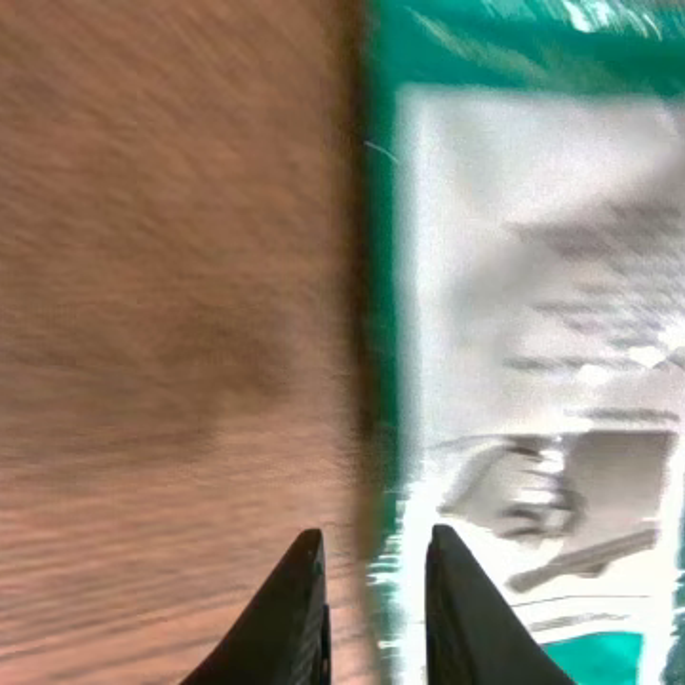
**To point my fingers straight at the green packet at [678, 183], up or down in my image?
[a] up [b] down**
[a]

**Relative to the gripper, how far over to the left or right is the green packet at [678, 183]?
[a] left: 6.2cm [b] right: 6.2cm**
[b]

**How far does the TCP still need to travel forward to reach the level of the green packet at [678, 183]?
[a] 3.0cm [b] 5.8cm [c] 21.3cm [d] 11.1cm**
[b]

